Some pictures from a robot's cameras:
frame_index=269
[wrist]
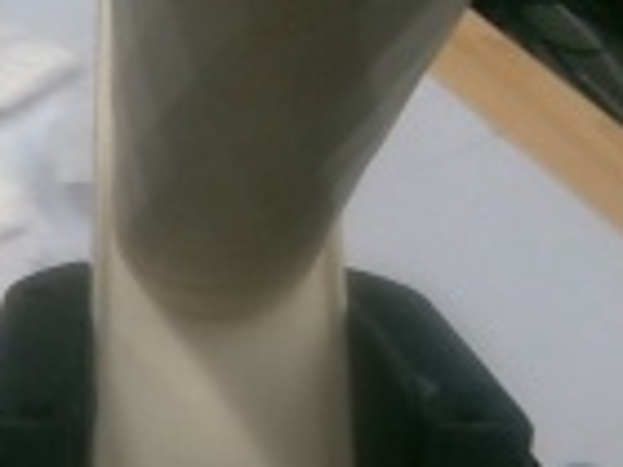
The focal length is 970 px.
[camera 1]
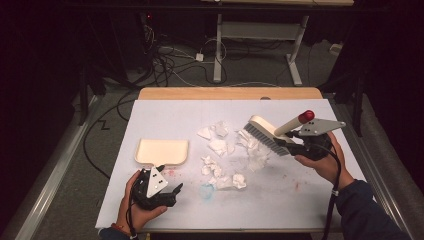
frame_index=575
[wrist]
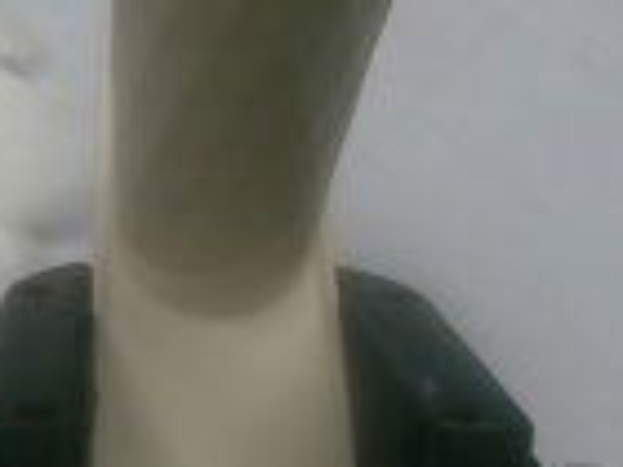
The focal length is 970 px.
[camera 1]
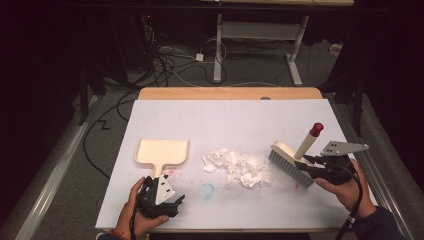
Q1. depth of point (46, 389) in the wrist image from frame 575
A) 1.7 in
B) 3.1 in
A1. B

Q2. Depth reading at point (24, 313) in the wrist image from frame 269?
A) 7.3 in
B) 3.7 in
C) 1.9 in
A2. B

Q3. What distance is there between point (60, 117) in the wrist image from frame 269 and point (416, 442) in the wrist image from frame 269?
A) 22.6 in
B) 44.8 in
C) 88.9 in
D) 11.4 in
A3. D

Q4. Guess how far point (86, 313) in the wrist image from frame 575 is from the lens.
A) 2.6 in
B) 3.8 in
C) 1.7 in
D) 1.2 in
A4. B

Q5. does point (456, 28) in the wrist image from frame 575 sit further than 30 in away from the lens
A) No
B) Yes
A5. A

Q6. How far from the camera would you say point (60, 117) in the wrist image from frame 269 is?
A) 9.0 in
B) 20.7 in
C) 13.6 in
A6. C

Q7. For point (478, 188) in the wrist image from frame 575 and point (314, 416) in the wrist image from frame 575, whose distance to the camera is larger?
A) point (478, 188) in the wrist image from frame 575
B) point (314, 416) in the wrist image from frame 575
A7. A

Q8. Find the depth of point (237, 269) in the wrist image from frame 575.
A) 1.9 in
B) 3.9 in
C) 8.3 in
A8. B

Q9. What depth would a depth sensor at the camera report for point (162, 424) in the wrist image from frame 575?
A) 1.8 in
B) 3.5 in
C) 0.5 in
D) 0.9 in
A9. B

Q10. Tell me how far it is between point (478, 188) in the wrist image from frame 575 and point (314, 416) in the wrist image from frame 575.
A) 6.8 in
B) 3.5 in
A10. A

